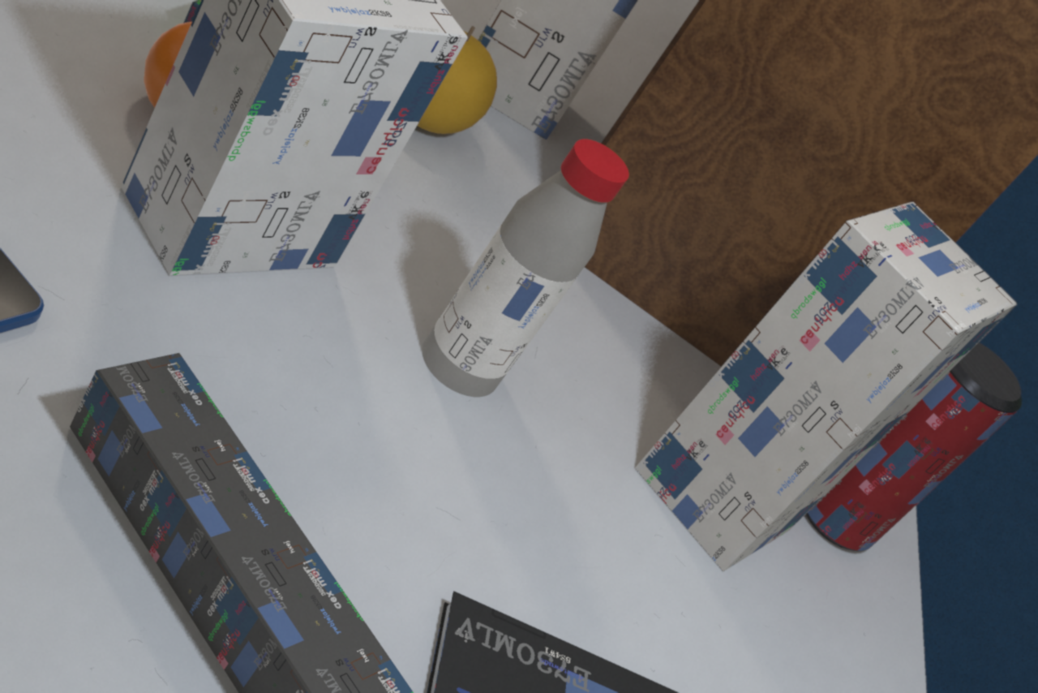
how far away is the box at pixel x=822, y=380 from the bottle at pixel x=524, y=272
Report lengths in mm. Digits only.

153

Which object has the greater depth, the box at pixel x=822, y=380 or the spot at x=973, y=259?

spot at x=973, y=259

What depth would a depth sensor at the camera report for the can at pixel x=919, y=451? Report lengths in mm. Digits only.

751

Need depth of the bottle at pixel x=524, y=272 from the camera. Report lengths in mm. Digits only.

678

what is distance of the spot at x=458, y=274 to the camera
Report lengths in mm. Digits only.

802

